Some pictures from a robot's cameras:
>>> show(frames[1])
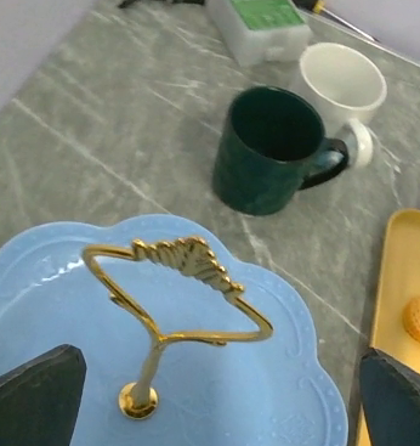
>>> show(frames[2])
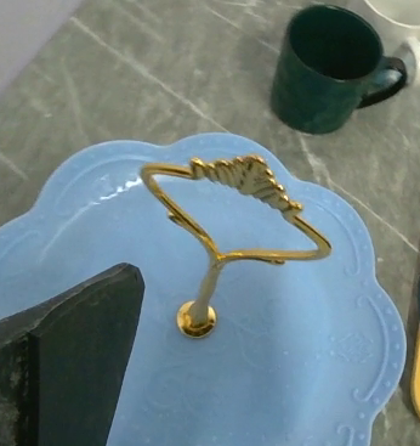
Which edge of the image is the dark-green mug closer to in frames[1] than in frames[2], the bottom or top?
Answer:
Bottom
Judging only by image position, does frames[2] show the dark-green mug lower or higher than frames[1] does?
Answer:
Higher
